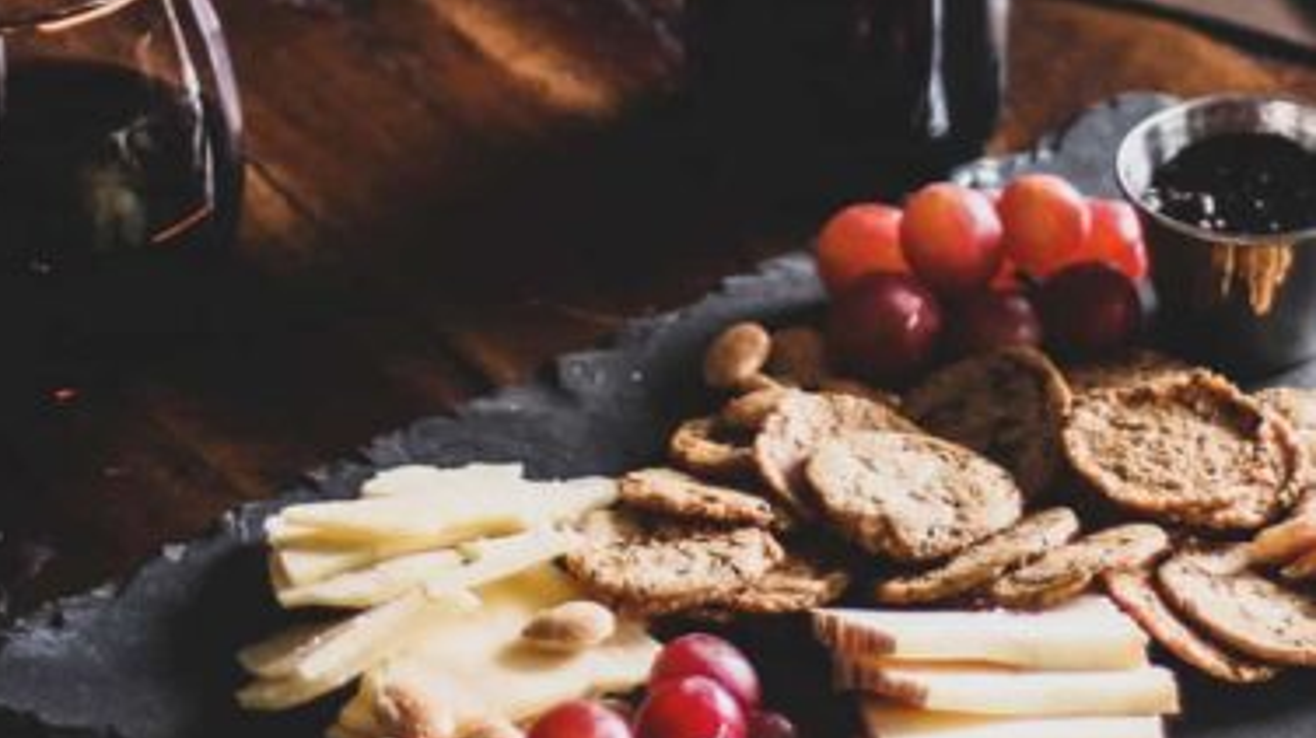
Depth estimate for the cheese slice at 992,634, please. ~1.18 m
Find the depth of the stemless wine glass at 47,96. ~1.26 m
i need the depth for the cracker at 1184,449 ~1.25 m
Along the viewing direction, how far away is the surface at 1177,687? ~1.20 m
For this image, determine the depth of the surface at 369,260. ~1.36 m
